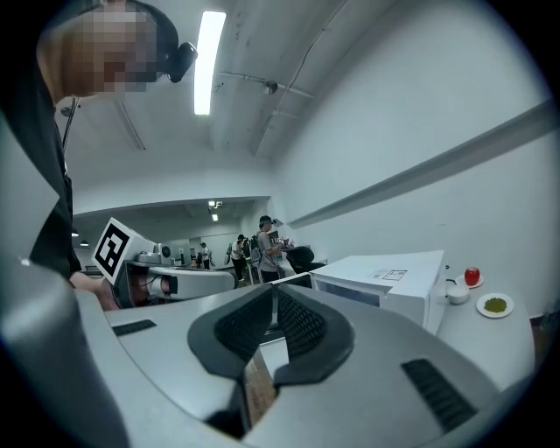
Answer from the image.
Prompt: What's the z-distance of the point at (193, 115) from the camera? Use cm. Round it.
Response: 175 centimetres

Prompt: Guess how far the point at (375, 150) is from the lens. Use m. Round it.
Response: 0.99 metres

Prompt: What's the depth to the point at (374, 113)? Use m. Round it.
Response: 0.87 metres

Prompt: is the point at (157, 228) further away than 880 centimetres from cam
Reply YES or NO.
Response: NO

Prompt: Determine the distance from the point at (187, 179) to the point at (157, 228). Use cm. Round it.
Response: 303 centimetres

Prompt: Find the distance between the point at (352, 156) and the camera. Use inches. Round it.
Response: 48 inches

